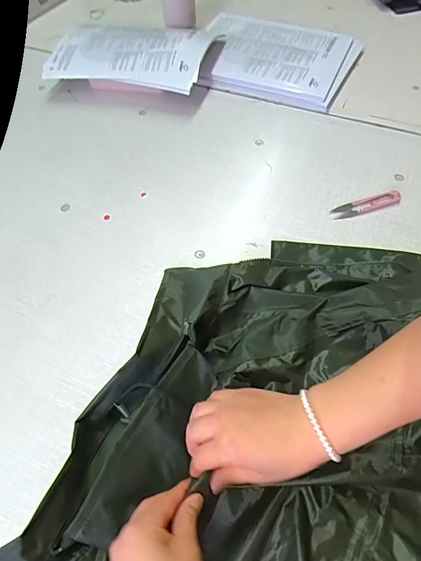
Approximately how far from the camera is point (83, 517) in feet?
1.082

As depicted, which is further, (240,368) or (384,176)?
(384,176)

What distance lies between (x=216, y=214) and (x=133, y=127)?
24.8cm

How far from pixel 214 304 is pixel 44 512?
0.252 meters

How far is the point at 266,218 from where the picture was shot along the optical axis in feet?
1.798

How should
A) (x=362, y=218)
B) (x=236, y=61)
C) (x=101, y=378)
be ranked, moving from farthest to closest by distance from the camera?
(x=236, y=61) → (x=362, y=218) → (x=101, y=378)

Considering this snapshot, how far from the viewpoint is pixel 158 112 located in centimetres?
68.7

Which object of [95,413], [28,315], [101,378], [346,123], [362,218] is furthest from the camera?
[346,123]

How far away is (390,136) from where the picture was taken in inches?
24.45

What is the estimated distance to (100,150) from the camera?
2.113 feet

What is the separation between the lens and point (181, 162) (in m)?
0.615

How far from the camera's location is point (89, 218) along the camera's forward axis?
0.566 meters

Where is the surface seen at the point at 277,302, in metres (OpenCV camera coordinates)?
(0.082, 0.027, 0.468)

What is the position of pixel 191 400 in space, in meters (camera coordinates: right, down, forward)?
(-0.019, 0.123, 0.393)

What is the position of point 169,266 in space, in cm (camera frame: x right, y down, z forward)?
(-5.5, -1.9, 51.3)

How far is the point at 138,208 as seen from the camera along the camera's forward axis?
0.571 meters

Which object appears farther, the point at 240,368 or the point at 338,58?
the point at 338,58

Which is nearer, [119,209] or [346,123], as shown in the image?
[119,209]

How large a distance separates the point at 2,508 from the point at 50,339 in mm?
176

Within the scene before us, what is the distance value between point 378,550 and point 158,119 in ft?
2.202

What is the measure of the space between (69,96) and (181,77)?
22.0cm

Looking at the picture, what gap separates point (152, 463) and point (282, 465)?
0.139 meters

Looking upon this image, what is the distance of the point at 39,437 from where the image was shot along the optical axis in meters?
0.409
